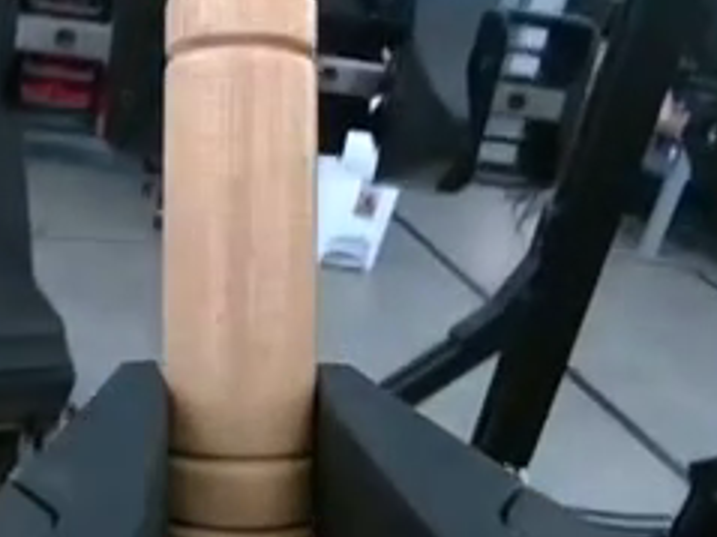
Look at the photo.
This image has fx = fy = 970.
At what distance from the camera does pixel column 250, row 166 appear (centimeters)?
9.6 centimetres.
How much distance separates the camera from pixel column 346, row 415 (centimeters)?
9.2 centimetres.
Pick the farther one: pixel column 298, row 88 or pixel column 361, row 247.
Pixel column 361, row 247.
